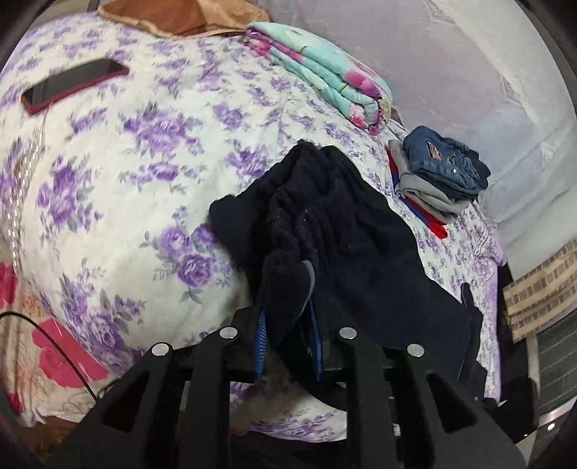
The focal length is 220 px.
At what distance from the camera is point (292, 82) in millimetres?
385

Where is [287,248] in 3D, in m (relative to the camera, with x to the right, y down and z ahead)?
(0.000, 0.006, 0.113)

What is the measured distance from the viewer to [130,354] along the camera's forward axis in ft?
0.285

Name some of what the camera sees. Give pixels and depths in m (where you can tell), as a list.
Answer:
- bed (118, 173): 0.111 m
- navy pants (346, 231)

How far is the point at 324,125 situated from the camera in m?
0.348

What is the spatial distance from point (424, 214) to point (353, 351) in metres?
0.490

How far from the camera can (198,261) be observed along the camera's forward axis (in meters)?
0.123

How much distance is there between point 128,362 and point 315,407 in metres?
0.126

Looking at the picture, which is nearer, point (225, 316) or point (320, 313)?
point (320, 313)

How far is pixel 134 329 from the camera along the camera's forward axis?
91 mm

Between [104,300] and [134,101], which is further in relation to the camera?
[134,101]

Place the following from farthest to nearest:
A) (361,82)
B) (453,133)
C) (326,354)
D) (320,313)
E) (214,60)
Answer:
1. (453,133)
2. (361,82)
3. (214,60)
4. (320,313)
5. (326,354)

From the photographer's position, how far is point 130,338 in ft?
0.292

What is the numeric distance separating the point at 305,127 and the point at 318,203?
221 millimetres

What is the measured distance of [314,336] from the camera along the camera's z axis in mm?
77

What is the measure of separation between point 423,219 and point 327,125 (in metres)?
0.303

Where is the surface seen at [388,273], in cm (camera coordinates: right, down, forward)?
(8.6, 3.0, 17.2)

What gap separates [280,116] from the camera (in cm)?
27.5
